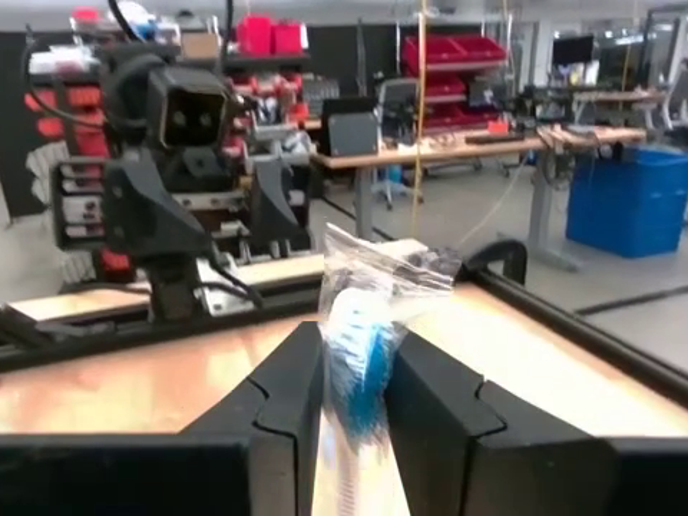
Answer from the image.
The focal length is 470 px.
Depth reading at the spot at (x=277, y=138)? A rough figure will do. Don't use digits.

Two hundred one centimetres.

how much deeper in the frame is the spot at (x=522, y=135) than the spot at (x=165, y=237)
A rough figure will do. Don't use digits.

Two hundred twenty-five centimetres.

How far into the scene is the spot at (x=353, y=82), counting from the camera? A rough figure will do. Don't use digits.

Four hundred seventy-two centimetres.

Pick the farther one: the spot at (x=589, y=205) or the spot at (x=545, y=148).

The spot at (x=589, y=205).

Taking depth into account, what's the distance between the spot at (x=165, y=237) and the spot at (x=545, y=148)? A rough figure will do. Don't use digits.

Two hundred fifty-six centimetres.

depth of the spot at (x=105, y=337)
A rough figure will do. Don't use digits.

Forty-five centimetres.

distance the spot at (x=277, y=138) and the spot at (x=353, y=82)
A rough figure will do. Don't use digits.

Three hundred two centimetres.

